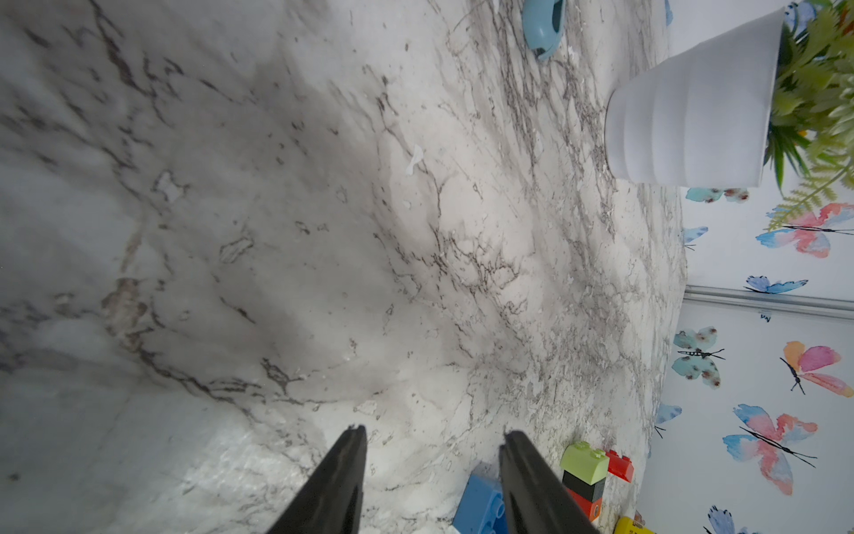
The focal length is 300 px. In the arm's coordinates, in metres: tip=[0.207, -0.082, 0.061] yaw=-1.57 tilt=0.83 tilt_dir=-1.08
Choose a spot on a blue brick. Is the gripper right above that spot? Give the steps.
Blue brick: pixel (478, 518)
Going straight down, the gripper lands at: (344, 381)
Offset right in the image ≈ 0.081 m
Offset up in the image ≈ -0.106 m
Image right, in the arm's axes = (cos(yaw), sin(yaw)) = (cos(-1.57), sin(-1.57)) = (0.001, -1.000)
Image up, in the arm's axes = (-sin(yaw), cos(yaw)) = (1.000, 0.001)
Move = offset right × image right + offset up × image up = 0.081 × (0.001, -1.000) + (-0.106) × (1.000, 0.001) = (-0.106, -0.081) m
Goal = tip + move = (0.207, -0.082) + (-0.106, -0.081) = (0.101, -0.163) m
Distance to move = √((-0.106)² + (-0.081)²) = 0.133 m
Lined up (within 0.02 m)? 0.133 ≥ 0.02, so no
